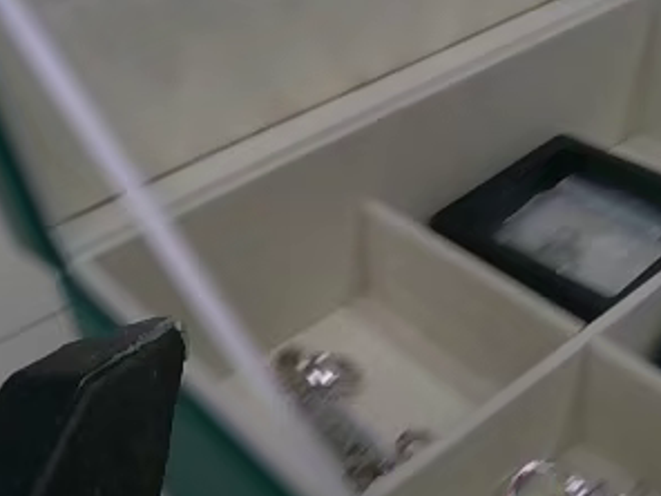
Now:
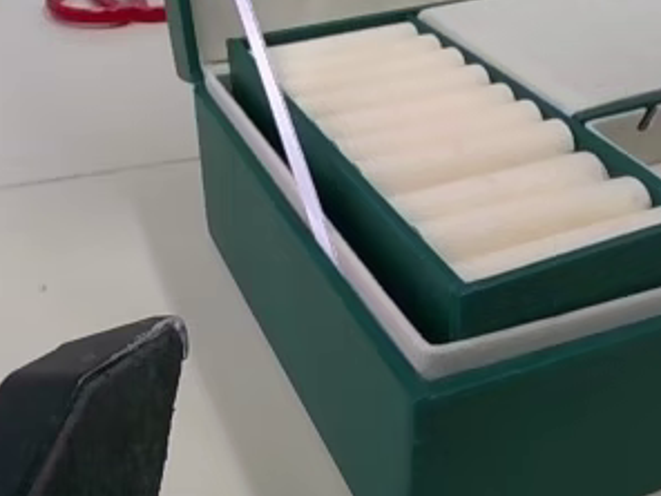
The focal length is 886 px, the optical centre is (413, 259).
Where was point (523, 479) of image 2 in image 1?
out of view
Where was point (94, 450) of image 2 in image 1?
on the gripper
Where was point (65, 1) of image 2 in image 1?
out of view
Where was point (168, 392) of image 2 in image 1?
on the gripper
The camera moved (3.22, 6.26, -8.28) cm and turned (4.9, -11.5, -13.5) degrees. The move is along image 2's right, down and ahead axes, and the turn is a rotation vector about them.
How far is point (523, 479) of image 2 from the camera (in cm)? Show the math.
Same point in image 1: out of view, so can't triangulate
Depth by eye ≈ 19.6 cm
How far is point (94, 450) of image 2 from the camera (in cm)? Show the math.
Same point in image 1: it moves with the camera, so can't triangulate
Depth by eye ≈ 7.3 cm
